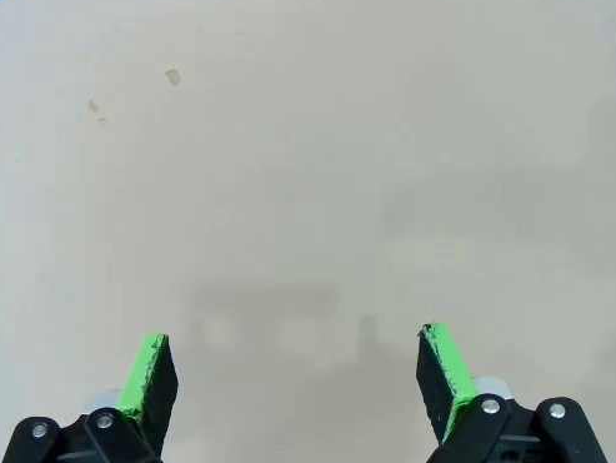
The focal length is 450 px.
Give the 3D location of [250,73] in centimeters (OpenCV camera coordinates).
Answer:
(-3.5, -9.5, 26.2)

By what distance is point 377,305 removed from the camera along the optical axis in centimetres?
24.6

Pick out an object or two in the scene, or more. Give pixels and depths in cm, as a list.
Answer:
- bare tan table (327, 148): 25.4 cm

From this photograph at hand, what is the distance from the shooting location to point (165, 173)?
0.262 m

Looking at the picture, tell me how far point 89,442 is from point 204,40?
245mm

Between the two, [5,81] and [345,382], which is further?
[5,81]

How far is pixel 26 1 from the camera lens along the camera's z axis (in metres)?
0.284

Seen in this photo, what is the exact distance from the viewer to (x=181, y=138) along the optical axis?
0.263 m

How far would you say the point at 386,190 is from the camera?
25.0 centimetres

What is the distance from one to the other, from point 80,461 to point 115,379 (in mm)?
186

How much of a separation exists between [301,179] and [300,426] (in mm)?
141

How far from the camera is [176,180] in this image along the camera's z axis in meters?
0.261

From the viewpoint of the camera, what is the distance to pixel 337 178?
0.830ft

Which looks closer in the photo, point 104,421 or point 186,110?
point 104,421

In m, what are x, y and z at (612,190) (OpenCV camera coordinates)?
(0.190, -0.025, 0.238)

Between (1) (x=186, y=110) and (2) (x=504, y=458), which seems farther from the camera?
(1) (x=186, y=110)

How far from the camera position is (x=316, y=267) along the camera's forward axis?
25.1 centimetres

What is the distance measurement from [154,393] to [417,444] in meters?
0.182
